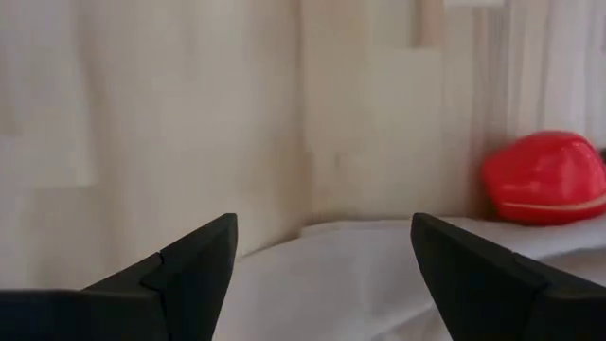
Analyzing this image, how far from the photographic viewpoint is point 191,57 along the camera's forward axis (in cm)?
20.0

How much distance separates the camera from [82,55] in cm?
19.5

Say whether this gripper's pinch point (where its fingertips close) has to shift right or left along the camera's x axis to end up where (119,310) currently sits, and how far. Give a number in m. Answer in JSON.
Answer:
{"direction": "left", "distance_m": 0.038}

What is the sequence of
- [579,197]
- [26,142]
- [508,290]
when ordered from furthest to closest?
1. [26,142]
2. [579,197]
3. [508,290]

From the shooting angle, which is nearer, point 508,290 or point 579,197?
point 508,290

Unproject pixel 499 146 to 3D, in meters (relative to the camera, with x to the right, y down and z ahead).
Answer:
(0.142, -0.019, 0.218)

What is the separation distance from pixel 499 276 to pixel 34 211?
0.261 meters

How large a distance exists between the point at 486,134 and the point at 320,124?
0.388ft

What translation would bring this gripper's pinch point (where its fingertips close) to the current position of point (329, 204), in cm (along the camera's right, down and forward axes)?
(1.0, 0.3, 10.6)

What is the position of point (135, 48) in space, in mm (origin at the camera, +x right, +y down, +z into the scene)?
(-107, -80, 197)

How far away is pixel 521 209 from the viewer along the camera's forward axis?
190mm

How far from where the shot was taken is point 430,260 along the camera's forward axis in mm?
95

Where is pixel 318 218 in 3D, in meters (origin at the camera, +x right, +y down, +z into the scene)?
(0.012, 0.032, 0.215)

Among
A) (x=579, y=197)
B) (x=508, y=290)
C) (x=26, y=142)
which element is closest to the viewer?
(x=508, y=290)

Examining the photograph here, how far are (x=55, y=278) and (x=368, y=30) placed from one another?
0.272 meters

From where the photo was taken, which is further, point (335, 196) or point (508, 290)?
point (335, 196)

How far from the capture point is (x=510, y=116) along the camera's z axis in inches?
8.50

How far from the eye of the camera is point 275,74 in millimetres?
204

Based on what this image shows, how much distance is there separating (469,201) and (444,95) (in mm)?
78

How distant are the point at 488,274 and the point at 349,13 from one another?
0.606 ft

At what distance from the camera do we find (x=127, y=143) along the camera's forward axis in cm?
20.3

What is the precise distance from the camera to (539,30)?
21.1 cm

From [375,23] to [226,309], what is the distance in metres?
0.223

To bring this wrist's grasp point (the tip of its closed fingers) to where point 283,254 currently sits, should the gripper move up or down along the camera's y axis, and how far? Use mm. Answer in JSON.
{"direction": "down", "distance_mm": 38}

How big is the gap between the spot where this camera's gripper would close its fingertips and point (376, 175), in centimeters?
11.5

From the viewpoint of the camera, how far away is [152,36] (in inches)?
7.75
